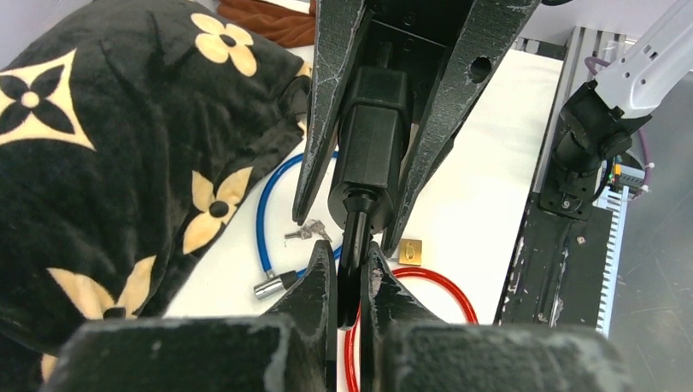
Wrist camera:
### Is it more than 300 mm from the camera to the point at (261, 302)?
Yes

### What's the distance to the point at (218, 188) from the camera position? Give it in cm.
Estimated at 57.4 cm.

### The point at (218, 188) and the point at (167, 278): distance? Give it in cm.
I'd say 14.9 cm.

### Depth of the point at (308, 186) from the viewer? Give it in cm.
That's 15.0 cm.

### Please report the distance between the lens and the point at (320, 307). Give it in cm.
8.1 cm or so.

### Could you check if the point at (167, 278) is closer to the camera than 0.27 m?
No

